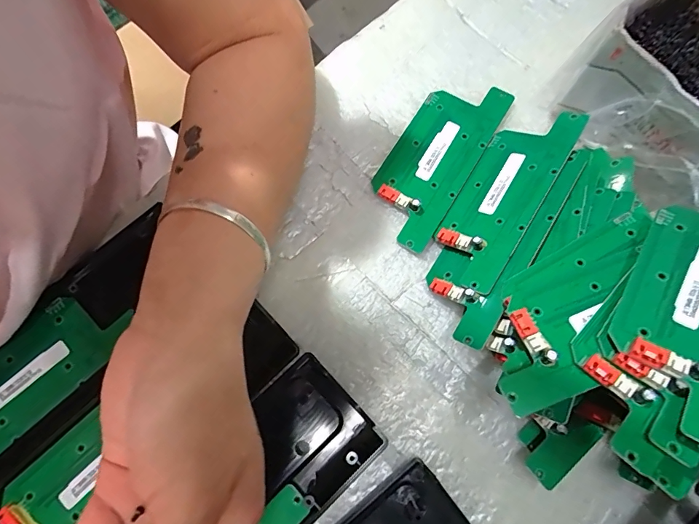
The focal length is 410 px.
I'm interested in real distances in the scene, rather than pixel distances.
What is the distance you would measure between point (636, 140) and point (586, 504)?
0.714 ft

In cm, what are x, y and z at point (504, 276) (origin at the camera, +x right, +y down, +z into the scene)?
(8.7, 0.8, 23.4)

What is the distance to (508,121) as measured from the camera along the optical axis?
0.959 ft

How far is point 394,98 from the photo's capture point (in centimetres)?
30.3

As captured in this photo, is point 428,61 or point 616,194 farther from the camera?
point 428,61

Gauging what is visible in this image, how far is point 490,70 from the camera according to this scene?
307 millimetres

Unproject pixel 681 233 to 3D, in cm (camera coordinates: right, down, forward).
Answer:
(17.2, -1.5, 21.5)

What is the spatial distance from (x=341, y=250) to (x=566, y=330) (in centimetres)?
13.8

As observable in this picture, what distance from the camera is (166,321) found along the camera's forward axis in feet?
0.534

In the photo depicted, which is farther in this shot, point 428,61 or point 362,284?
point 428,61

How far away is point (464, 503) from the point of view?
9.23 inches

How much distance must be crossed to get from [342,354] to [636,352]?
0.489 ft

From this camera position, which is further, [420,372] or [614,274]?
[420,372]

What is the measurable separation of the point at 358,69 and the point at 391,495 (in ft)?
0.941

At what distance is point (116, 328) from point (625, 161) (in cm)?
32.7

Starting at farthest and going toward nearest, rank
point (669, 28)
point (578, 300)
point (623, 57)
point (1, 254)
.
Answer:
point (669, 28) > point (623, 57) > point (578, 300) > point (1, 254)

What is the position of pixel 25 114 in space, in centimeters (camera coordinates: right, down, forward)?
(-12.0, -5.5, 15.4)

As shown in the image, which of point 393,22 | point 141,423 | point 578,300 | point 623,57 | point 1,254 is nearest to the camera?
point 141,423

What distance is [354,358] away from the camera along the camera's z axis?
25.3 centimetres

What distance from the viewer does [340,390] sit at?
24.2cm

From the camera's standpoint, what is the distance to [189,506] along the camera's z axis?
0.459ft

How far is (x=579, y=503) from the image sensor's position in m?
0.236

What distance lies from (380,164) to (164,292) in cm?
17.2
